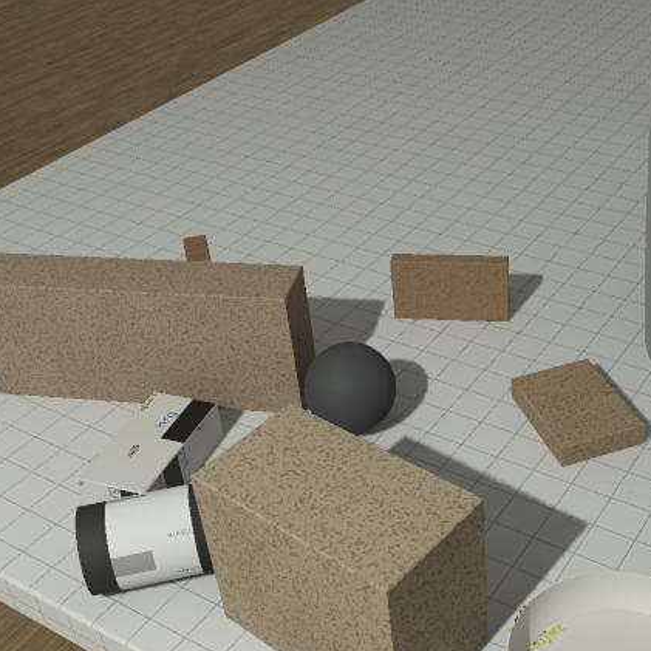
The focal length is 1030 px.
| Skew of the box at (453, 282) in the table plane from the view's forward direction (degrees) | 73 |
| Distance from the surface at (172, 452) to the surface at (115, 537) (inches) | 3 |
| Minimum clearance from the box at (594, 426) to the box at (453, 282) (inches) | 3 |
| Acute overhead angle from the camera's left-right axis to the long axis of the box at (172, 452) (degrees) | 66 |
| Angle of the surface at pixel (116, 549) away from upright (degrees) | 37 |
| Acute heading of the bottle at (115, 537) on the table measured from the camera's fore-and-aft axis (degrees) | 85 |
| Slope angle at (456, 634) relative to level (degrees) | 90 |
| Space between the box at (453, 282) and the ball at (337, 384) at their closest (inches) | 4 |
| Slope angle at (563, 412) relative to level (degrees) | 0 |
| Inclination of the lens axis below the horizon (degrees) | 33 |
